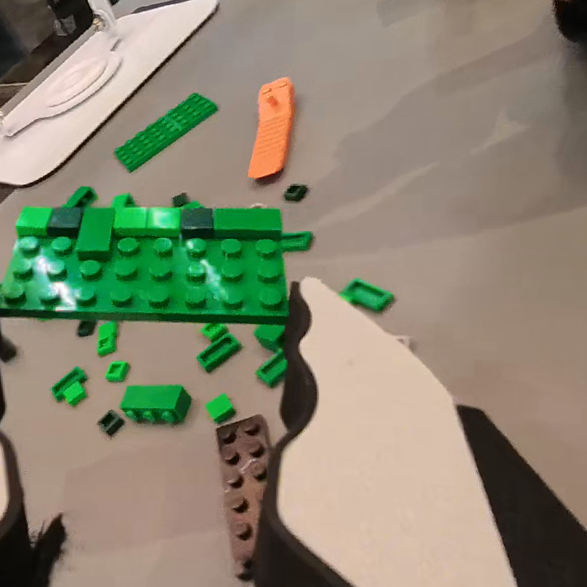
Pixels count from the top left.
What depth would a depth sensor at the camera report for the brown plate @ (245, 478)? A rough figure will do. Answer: 17 centimetres
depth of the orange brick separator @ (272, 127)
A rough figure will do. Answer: 30 centimetres
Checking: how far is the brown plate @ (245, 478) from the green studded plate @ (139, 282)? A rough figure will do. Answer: 8 centimetres
